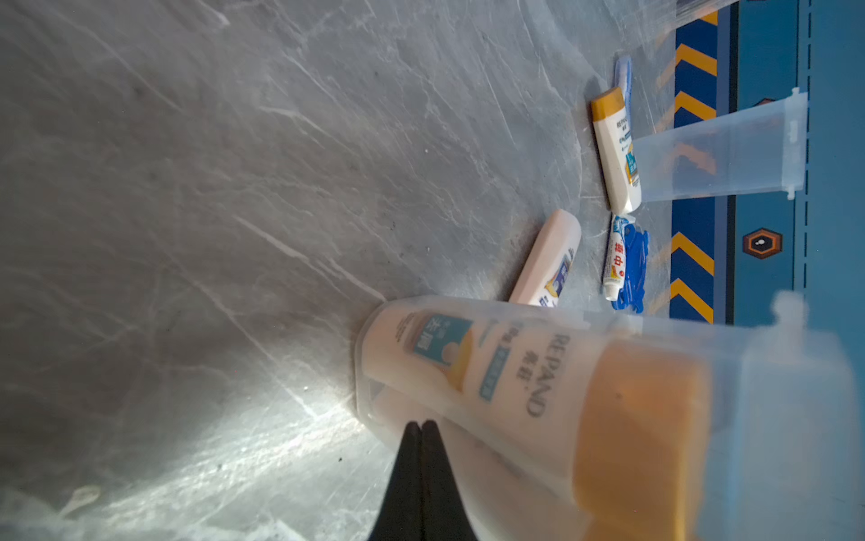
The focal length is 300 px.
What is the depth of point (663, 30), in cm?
48.2
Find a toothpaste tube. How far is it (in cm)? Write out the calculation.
Pixel: (614, 269)
Edge pixels: (610, 300), (623, 216)
Apparent size = sqrt((623 - 610)**2 + (300 - 216)**2) = 85 px
True size ~ 9.5 cm
Depth = focal length * true size / apparent size = 300 * 9.5 / 85 = 33.5 cm
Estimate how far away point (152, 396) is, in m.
0.10
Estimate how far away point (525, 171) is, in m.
0.24
